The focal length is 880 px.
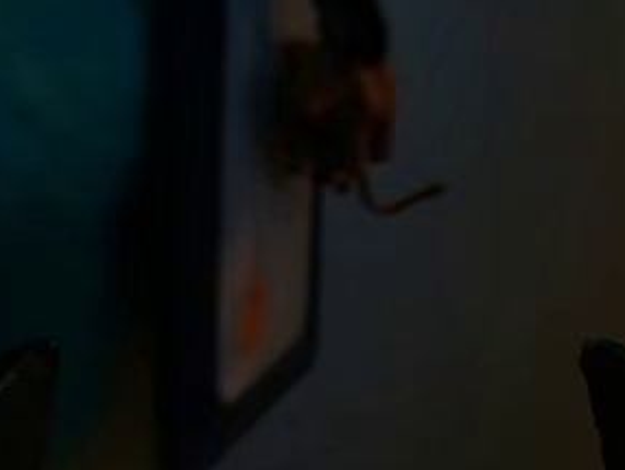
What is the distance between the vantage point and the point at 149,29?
12.3 cm

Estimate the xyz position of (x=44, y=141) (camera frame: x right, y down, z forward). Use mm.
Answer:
(-32, -11, 104)

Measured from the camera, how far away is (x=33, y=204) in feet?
0.354

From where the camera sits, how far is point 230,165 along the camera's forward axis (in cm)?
13.6

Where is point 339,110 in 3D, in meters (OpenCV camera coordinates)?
(0.004, -0.020, 0.146)

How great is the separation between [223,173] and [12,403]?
0.178ft

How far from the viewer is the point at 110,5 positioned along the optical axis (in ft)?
0.380

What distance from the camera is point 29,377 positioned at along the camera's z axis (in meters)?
0.096

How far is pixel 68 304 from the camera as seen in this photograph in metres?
0.127

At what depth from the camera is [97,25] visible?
0.370ft

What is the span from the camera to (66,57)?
0.350 ft

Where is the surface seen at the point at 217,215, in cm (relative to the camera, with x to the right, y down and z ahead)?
(-1.5, -0.3, 13.5)

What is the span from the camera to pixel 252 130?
142 millimetres
